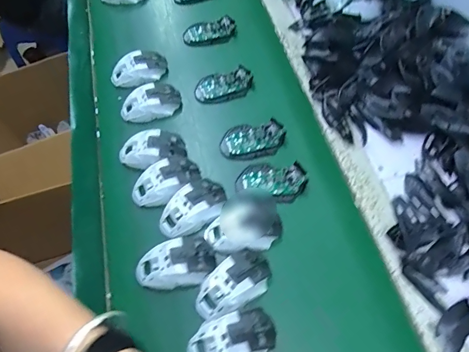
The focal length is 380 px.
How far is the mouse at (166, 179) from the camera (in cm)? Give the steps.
Edges: (134, 203), (191, 160)
Real span ≈ 11.8 cm
Span in pixels = √((191 − 134)² + (203 − 160)²) = 71 px
Depth = focal length × real span / span in pixels = 380 × 11.8 / 71 = 63.2 cm
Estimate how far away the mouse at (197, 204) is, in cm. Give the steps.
Edges: (160, 230), (222, 186)
Real span ≈ 12.0 cm
Span in pixels = √((222 − 160)² + (230 − 186)²) = 76 px
Depth = focal length × real span / span in pixels = 380 × 12.0 / 76 = 60.0 cm
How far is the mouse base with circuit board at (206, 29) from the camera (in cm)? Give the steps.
Edges: (183, 39), (235, 25)
Real span ≈ 11.9 cm
Span in pixels = √((235 − 183)² + (39 − 25)²) = 54 px
Depth = focal length × real span / span in pixels = 380 × 11.9 / 54 = 83.7 cm
